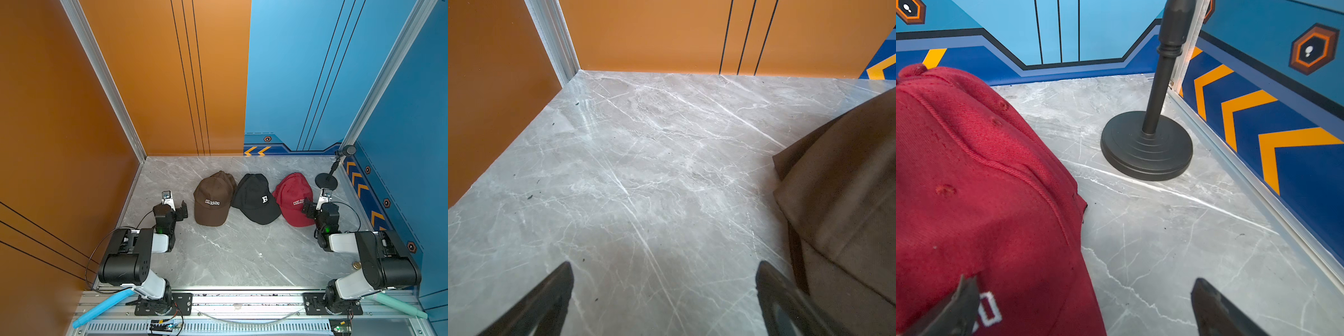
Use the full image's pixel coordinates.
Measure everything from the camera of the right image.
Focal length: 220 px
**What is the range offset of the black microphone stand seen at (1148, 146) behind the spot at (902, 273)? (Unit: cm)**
19.7

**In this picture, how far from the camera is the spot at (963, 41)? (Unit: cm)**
32.4

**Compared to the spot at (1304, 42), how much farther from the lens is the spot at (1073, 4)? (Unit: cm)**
7.2

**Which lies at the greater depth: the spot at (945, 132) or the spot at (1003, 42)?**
spot at (1003, 42)

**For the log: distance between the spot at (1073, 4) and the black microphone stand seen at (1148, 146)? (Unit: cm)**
27.2

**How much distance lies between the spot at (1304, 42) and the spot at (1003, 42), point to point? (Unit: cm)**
41.9

